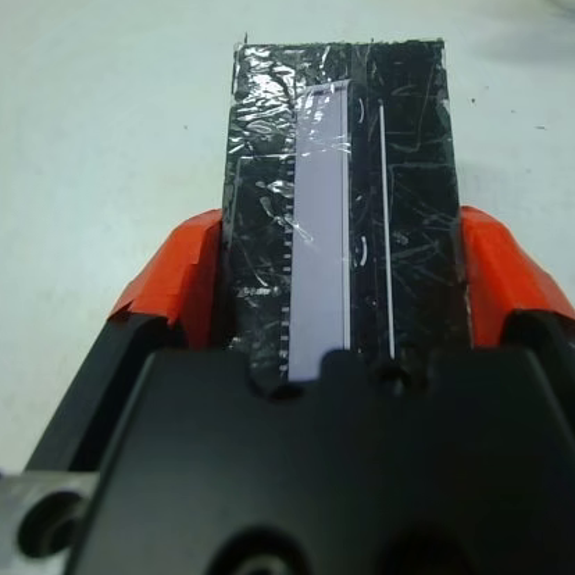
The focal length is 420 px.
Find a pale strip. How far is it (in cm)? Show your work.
Position in the image: (318, 227)
Edges: (293, 231), (349, 231)
Apparent size = 349 − 293 = 56 px
Actual size ≈ 1.4 cm
Distance from the camera = focal length × actual size / apparent size = 420 × 1.4 / 56 = 10.5 cm
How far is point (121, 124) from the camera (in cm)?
17.1
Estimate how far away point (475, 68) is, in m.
0.199
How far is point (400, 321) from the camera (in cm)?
9.5
